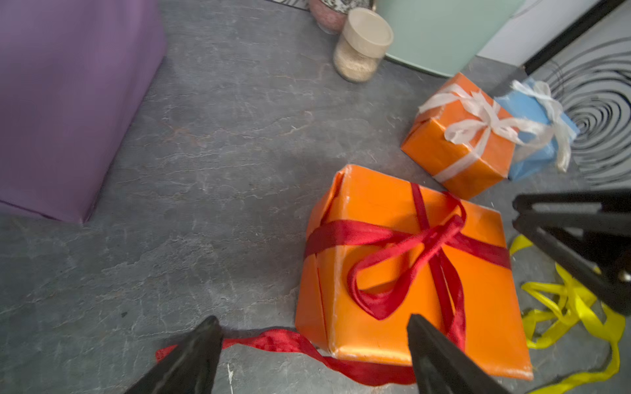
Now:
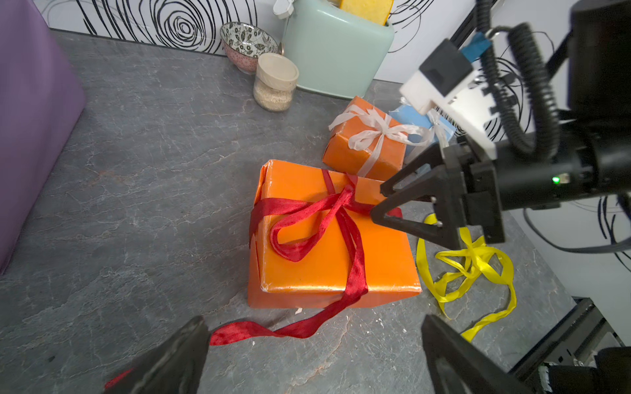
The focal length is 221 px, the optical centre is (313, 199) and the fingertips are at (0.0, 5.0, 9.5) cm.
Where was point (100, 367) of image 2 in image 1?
[165, 333]
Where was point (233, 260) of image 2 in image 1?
[296, 247]
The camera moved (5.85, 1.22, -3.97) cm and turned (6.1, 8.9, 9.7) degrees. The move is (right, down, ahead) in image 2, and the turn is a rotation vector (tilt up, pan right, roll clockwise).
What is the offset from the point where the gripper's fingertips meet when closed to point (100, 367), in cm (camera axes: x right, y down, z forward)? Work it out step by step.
Match in image 1: (165, 333)
Lens distortion: small
With the camera's turn undone = (165, 333) rotated by (-6.1, -8.9, -9.7) degrees = (126, 420)
Shift in y = 420 - 367 = 53 px
Pixels from centre = 420 - 199 = 221 px
Depth = (focal length · move down - pixels from centre · move ahead) / shift = (221 · 1.22 - 221 · (-3.97)) / 53 = (269.62 - (-877.37)) / 53 = 1146.99 / 53 = 21.6 cm
Right of the camera ≈ -20.9 cm
Down from the camera ≈ 15.5 cm
From the fingertips = (right, down, depth) - fingertips = (-20.9, 15.5, 21.6) - (0.0, 5.0, 9.5) = (-20.9, 10.5, 12.1) cm
Between the fingers? no
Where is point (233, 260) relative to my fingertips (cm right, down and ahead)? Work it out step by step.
Match in image 1: (296, 247)
Lens distortion: small
With the camera's turn undone = (296, 247) rotated by (-6.1, -8.9, -9.7) degrees = (271, 279)
Shift in x = 271 - 233 = 38 px
Pixels from centre = 271 - 313 = -42 px
Depth = (focal length · move right - pixels from centre · move ahead) / shift = (221 · 5.85 - (-42) · (-3.97)) / 38 = (1292.85 - 166.74) / 38 = 1126.11 / 38 = 29.6 cm
Right of the camera ≈ -10.7 cm
Down from the camera ≈ 7.7 cm
From the fingertips = (right, down, depth) - fingertips = (-10.7, 7.7, 29.6) - (0.0, 5.0, 9.5) = (-10.7, 2.7, 20.1) cm
Between the fingers? no
